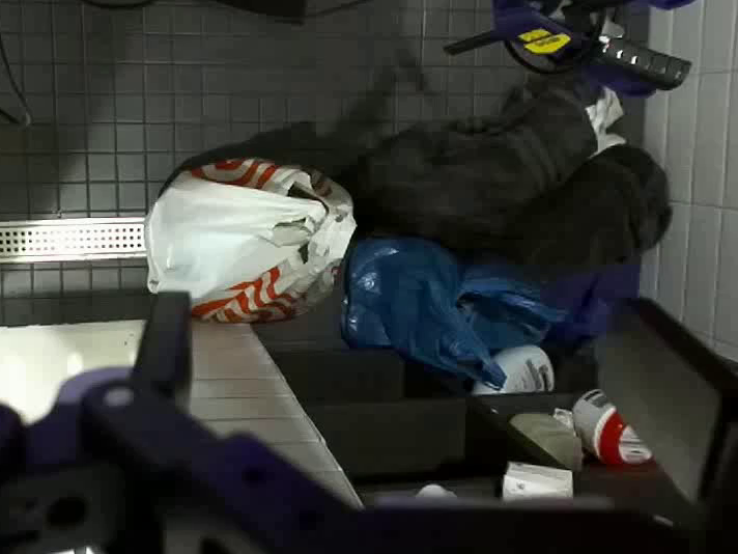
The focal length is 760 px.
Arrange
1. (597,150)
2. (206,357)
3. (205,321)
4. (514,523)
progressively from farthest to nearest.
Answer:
(597,150) > (205,321) > (206,357) > (514,523)

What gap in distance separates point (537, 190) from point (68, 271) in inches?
34.44

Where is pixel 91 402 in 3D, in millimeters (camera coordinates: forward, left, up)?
(108, 40, -18)

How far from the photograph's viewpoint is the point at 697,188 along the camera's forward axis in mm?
1436

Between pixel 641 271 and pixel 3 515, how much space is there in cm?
158.2

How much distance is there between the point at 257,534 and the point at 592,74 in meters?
0.554

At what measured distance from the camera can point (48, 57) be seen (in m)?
1.288

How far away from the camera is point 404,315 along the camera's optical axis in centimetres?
132.4

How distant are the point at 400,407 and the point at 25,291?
2.372ft

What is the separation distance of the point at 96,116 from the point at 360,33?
523 millimetres

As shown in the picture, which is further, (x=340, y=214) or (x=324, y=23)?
(x=324, y=23)

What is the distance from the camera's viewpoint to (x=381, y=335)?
53.80 inches

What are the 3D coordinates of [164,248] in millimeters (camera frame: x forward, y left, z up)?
(1273, 352, 48)

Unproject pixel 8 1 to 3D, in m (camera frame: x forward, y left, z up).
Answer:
(1.253, 0.635, 0.488)

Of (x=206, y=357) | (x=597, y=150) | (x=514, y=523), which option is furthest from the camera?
(x=597, y=150)

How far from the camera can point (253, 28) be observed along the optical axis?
138.3 cm

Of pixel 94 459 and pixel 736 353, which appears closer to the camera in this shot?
pixel 94 459

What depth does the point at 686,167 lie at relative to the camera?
146.0cm

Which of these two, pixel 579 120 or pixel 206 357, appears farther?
pixel 579 120

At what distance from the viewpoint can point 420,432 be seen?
1.250 meters

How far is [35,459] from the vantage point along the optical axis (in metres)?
0.103

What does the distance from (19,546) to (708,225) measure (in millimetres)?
1465

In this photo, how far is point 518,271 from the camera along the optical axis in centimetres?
142.2
